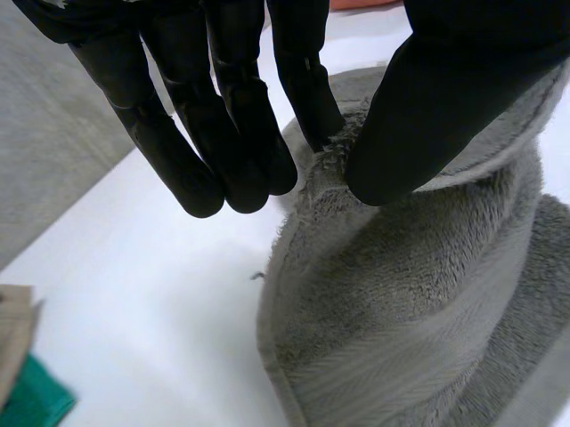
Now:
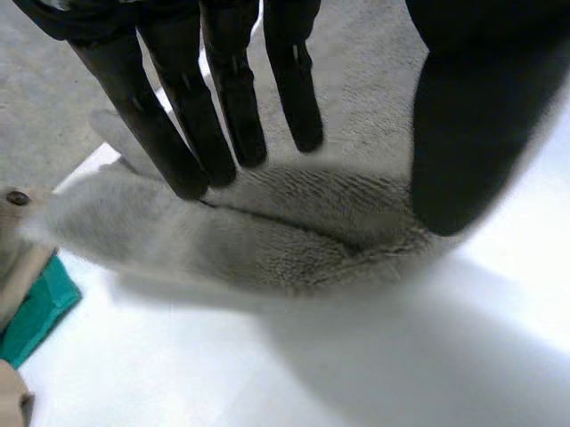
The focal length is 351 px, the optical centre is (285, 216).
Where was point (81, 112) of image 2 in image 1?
[37, 190]
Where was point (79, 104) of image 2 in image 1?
[35, 182]
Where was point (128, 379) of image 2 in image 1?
out of view
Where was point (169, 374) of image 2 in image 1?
out of view
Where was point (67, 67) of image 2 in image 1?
[24, 147]
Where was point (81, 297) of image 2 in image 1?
[76, 401]
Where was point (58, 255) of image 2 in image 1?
[33, 353]
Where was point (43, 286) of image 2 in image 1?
[25, 392]
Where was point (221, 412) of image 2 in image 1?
out of view
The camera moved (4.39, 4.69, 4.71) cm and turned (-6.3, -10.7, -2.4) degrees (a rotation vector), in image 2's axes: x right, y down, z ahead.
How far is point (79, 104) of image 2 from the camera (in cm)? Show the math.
Match in image 1: (35, 182)
Lens distortion: small
Without the rotation = (35, 182) rotated by (6.3, 10.7, 2.4) degrees = (122, 140)
Disparity in x = 122 − 79 = 43 px
Pixels from centre = 122 − 285 = -163 px
Depth = (focal length × move right − pixels from centre × move ahead) ÷ disparity = (351 × 4.39 − (-163) × 4.71) ÷ 43 = (1540.89 − (-767.73)) ÷ 43 = 2308.62 ÷ 43 = 53.7 cm
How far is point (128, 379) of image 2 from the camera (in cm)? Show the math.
Match in image 1: out of view, so can't triangulate
Estimated depth ≈ 20.7 cm
